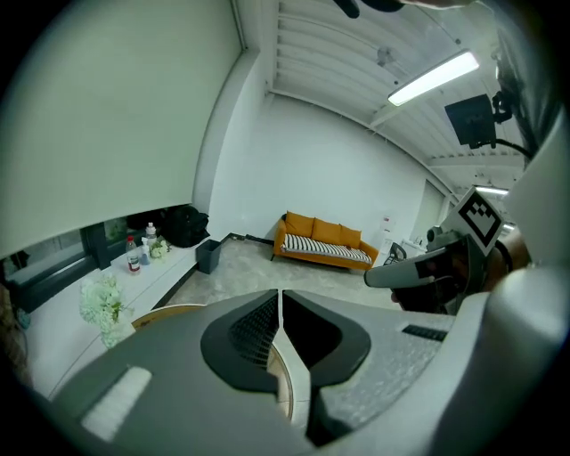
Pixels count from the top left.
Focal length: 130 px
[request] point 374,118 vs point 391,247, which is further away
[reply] point 391,247
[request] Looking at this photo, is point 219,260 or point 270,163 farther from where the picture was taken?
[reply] point 270,163
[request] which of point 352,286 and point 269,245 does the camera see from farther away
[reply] point 269,245
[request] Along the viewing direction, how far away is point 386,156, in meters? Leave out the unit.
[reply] 2.22
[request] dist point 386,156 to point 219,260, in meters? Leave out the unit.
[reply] 3.58
